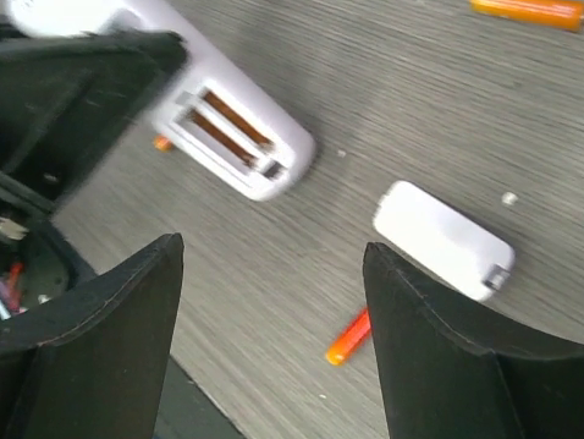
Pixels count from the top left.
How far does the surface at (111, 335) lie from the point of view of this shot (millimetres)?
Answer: About 89 mm.
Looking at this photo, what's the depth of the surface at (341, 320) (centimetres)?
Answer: About 24.1 cm.
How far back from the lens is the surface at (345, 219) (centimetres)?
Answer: About 23.8 cm.
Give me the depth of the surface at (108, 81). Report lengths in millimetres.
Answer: About 173 mm.
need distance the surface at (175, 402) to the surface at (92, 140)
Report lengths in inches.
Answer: About 7.8 in.
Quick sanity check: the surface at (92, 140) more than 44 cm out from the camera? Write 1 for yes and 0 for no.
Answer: 0
